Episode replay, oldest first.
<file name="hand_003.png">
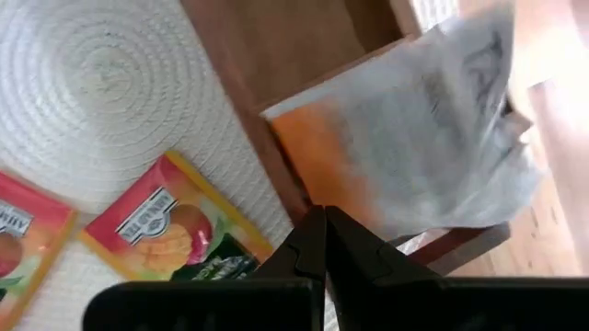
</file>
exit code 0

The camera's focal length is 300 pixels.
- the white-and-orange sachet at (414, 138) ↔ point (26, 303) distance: 20.1cm.
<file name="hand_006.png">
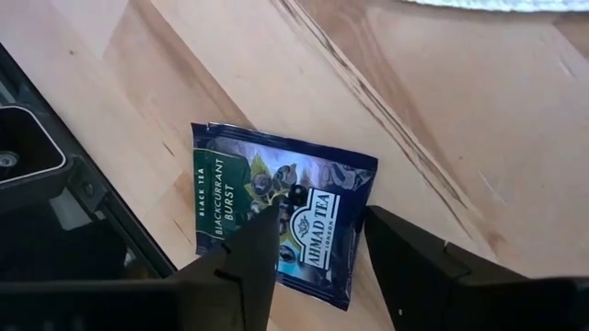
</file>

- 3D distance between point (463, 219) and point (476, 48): 4.8cm.
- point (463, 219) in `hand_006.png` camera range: 8.8cm.
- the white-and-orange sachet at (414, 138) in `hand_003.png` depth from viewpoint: 9.9cm.
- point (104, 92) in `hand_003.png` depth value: 14.4cm.
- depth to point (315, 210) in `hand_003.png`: 9.9cm.
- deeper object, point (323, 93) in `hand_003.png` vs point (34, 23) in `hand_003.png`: Point (34, 23) in `hand_003.png`.
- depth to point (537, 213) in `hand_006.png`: 8.1cm.
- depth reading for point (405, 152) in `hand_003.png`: 10.0cm.
